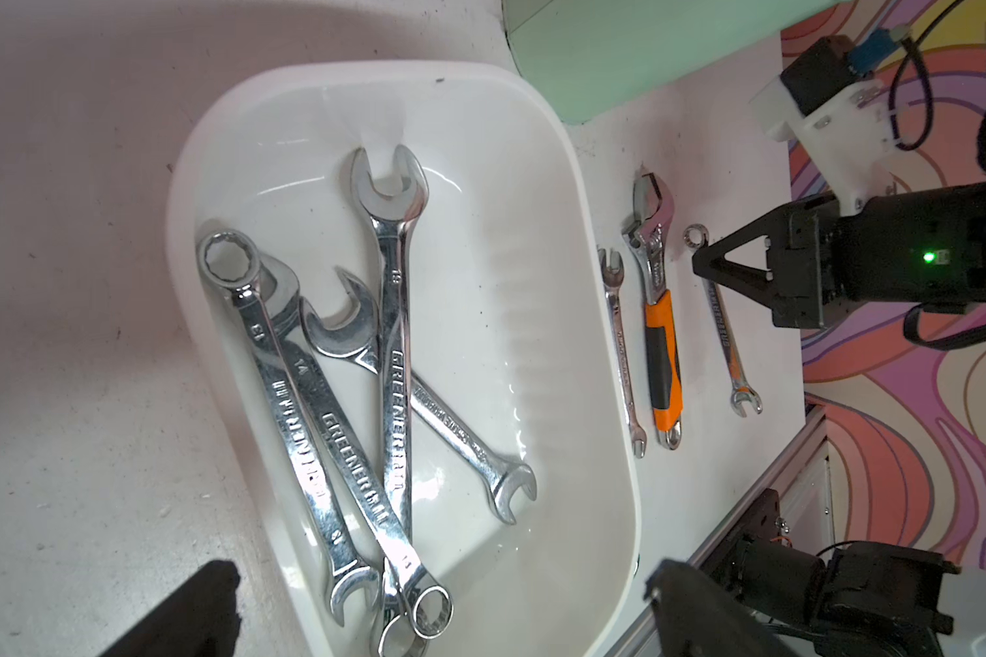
Input: does the tool need to go right to center on the smaller wrench at (354, 576)
Output: No.
Input: Along the tool's pointing axis, how far past the tip is the smaller wrench at (354, 576)?
Output: Along where the gripper points, the separation between its tips and the smaller wrench at (354, 576) is 7.2 cm.
